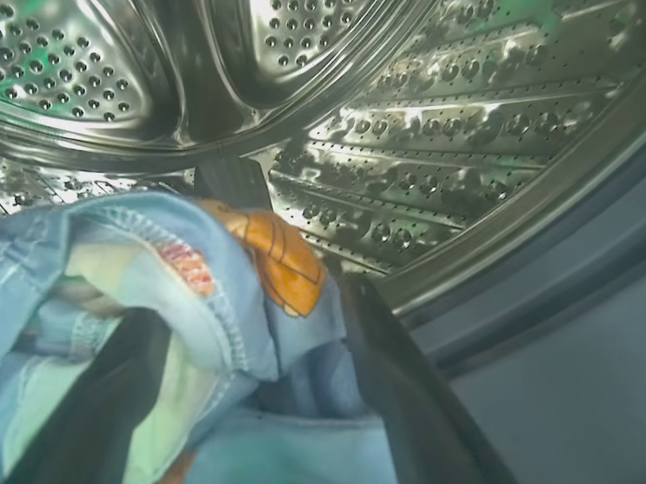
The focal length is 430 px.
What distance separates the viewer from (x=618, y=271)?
12.4 cm

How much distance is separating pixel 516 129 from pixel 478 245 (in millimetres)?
148

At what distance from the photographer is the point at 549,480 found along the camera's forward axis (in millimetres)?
122

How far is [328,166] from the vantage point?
0.364m

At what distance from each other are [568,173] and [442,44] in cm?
22.3

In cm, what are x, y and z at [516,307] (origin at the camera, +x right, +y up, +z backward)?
(6.2, -2.1, -14.4)

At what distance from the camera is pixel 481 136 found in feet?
0.960

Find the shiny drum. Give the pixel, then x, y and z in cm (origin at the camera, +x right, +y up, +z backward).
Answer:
[322,38], at (-0.1, 17.4, -36.4)

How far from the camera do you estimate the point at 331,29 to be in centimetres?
36.0

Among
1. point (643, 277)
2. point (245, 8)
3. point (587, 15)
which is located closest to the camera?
point (643, 277)

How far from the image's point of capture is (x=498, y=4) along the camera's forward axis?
294 millimetres

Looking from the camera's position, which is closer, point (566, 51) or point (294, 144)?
point (566, 51)

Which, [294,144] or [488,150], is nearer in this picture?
[488,150]

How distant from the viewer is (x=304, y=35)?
35.8cm

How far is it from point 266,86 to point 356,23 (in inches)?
3.61

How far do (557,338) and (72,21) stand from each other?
13.90 inches

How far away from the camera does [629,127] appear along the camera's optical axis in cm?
13.2

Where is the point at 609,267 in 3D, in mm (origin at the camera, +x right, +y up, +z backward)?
(79, -7, -126)
